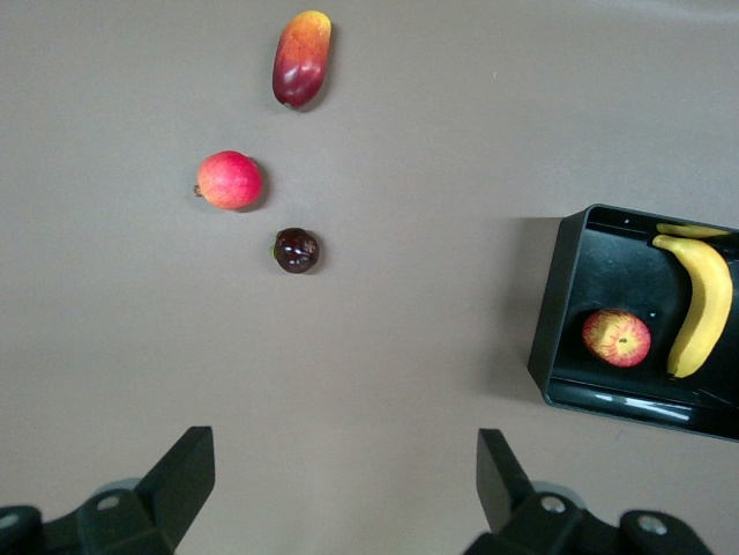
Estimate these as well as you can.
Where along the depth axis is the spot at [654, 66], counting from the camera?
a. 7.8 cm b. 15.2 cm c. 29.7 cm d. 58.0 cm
d
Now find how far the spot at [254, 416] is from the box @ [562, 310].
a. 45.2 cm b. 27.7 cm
a
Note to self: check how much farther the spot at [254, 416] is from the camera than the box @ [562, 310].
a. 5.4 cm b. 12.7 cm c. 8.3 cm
b
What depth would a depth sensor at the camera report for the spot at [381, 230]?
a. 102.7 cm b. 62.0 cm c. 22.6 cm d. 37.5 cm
b
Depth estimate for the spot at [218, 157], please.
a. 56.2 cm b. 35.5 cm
a
